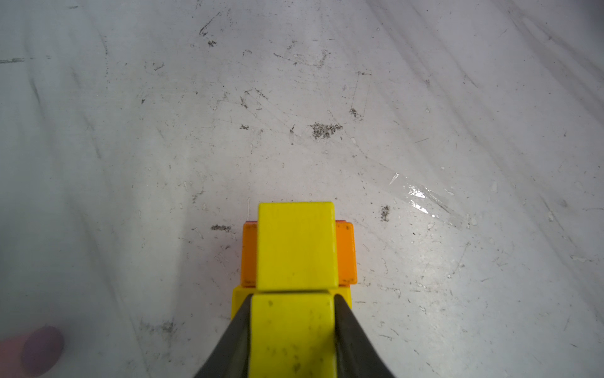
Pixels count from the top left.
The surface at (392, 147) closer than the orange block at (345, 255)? no
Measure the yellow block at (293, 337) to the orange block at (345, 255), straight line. 4.7 centimeters
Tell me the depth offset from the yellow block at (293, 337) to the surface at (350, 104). 12.7 centimeters
